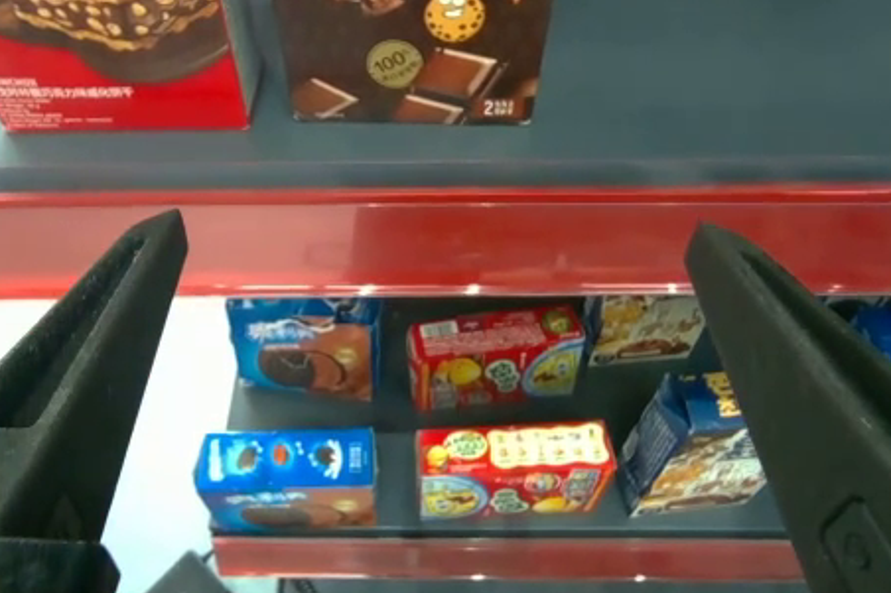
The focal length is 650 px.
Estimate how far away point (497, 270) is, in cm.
23.4
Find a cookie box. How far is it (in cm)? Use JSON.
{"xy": [405, 12], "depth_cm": 20.4}
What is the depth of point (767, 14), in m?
0.28
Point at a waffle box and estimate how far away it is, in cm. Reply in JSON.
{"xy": [77, 12], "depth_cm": 20.5}
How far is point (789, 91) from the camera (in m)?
0.25
